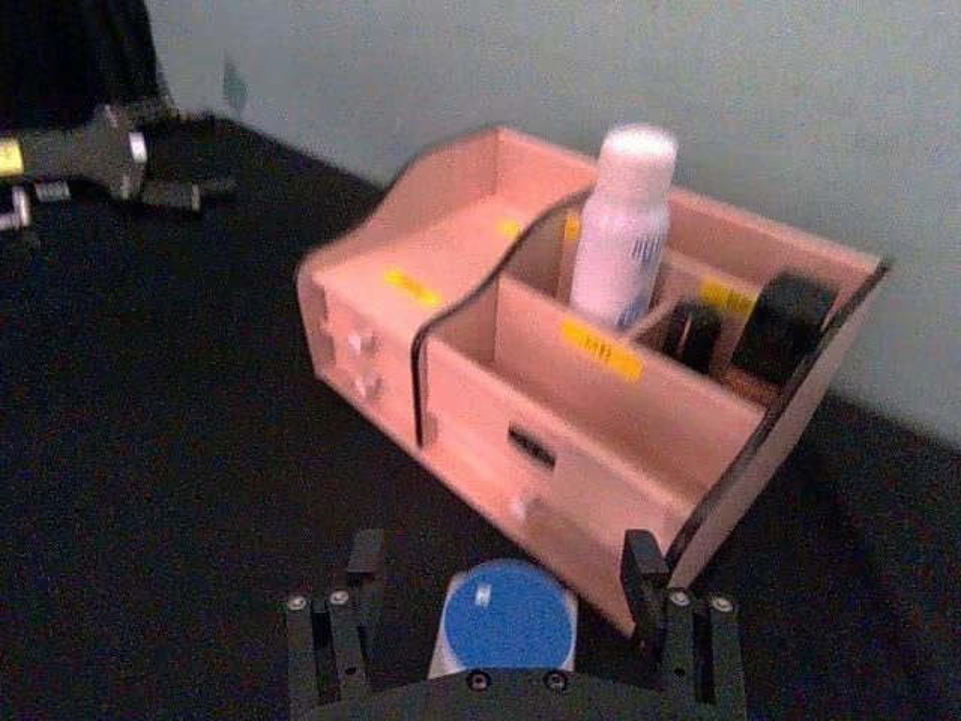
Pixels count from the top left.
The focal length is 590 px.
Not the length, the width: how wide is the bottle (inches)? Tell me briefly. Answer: 1.6 in or so.
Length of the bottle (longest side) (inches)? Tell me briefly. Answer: 3.9 in or so.
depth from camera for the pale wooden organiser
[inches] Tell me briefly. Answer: Around 10.7 in.
